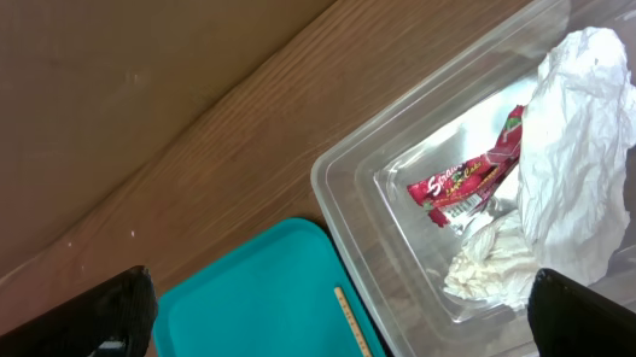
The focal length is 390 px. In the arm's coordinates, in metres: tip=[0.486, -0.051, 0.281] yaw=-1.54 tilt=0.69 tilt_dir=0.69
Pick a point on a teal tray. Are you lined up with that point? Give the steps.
Teal tray: at (254, 311)
Spot straight below the gripper: (483, 213)
Gap right in the picture ≈ -0.260 m
Gap up in the picture ≈ -0.126 m
Picture right, in the arm's axes = (cos(yaw), sin(yaw)) = (cos(-1.54), sin(-1.54)) = (0.031, -1.000)
Picture up, in the arm's axes = (-sin(yaw), cos(yaw)) = (1.000, 0.031)
Move = gap right · picture right + gap up · picture up = -0.260 · (0.031, -1.000) + (-0.126) · (1.000, 0.031) = (-0.134, 0.256) m
Target = tip + move = (0.486, -0.051) + (-0.134, 0.256) = (0.352, 0.205) m
Distance to move = √((-0.134)² + 0.256²) = 0.289 m
Lined up (within 0.02 m)? 0.289 ≥ 0.02, so no
